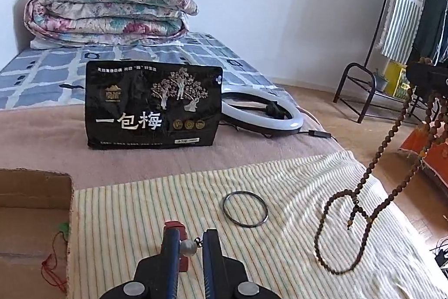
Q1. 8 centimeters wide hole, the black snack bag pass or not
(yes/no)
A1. no

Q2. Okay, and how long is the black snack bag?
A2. 23 centimeters

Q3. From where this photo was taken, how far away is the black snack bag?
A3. 43 centimeters

